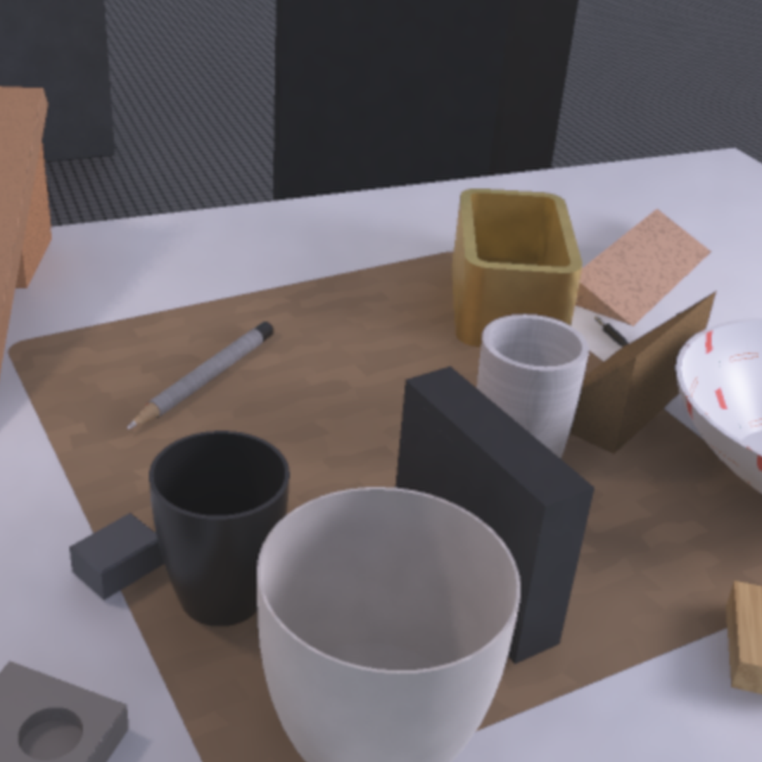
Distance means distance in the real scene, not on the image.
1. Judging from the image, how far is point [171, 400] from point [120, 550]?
147 millimetres
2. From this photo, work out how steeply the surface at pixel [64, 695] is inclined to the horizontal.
0 deg
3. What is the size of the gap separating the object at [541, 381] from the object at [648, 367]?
6 millimetres
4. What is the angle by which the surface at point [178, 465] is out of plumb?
3 deg
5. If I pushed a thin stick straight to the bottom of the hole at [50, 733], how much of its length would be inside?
8 millimetres
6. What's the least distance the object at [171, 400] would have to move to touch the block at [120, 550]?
91 millimetres
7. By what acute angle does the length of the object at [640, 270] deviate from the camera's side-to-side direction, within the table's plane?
55 deg
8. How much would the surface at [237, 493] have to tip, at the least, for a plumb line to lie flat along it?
7 deg
